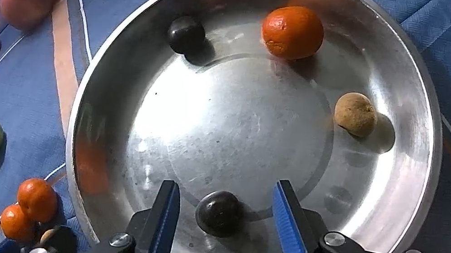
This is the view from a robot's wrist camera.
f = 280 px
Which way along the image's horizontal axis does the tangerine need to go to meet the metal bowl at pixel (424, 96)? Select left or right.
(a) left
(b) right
b
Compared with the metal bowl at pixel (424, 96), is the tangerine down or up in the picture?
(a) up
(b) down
a
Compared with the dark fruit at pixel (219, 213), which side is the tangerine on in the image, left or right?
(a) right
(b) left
a
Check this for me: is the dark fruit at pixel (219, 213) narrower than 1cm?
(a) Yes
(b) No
b
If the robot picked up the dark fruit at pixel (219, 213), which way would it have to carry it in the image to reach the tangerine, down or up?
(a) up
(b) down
a
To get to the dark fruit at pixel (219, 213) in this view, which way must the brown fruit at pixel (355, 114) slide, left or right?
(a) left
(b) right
a
